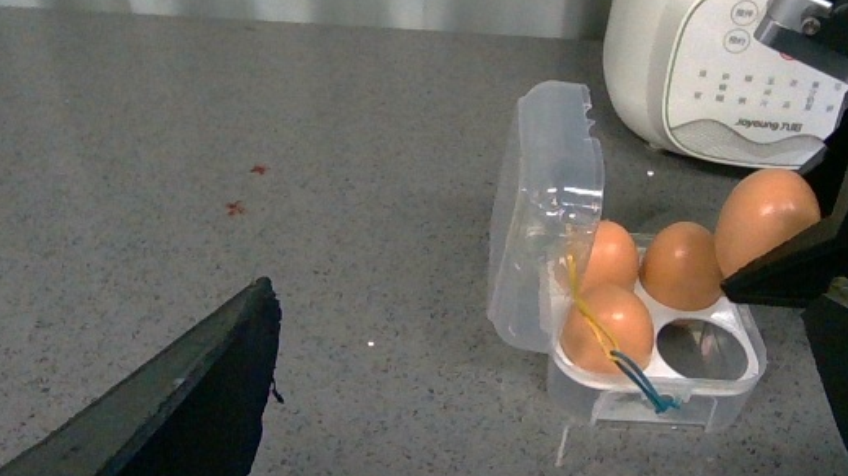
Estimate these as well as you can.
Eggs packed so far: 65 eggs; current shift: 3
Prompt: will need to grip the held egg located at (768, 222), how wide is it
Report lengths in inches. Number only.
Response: 1.8

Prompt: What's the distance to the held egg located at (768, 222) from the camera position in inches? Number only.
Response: 10.4

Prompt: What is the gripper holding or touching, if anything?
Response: The gripper on the right is holding a brown egg.

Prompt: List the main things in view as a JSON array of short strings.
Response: ["brown eggs", "clear plastic egg carton", "white appliance", "robot gripper", "speckled grey surface", "yellow and blue ties", "small red marks"]

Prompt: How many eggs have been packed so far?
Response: So far, 65 eggs have been packed.

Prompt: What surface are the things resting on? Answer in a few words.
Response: A speckled grey tabletop

